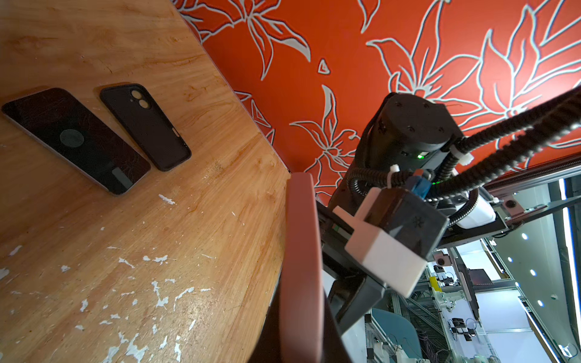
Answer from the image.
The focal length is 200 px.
[request] how far past point (138, 226) is the empty black case at (146, 127), depth-wise
Give it in m.
[reply] Approx. 0.056 m
[request] Which is nearer to the camera, would you say: point (206, 35) or point (423, 24)?
[reply] Point (423, 24)
[request] How far off is point (388, 109) from the empty black case at (146, 127)? Give it in m.
[reply] Approx. 0.389 m
[request] Please determine whether point (435, 35) is closer to the camera than point (388, 109). Answer yes or no.
[reply] No
[request] what is distance of point (298, 116) to the camera
Give it in m.
[reply] Approx. 0.701 m
[request] Work out how far point (77, 46) is from the camera's viewpoint. Give it in m.
[reply] Approx. 0.319 m
[request] What's the as-the-crow-flies distance from point (138, 226) to point (206, 35)? Give it in m.
[reply] Approx. 0.581 m
